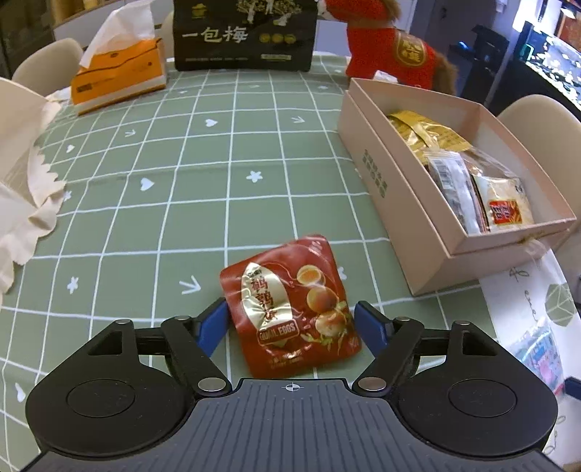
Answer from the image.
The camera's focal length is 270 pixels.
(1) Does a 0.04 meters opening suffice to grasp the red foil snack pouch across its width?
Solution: No.
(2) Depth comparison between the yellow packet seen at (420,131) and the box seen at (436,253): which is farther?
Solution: The yellow packet is deeper.
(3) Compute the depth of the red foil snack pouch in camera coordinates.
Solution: Depth: 0.136 meters.
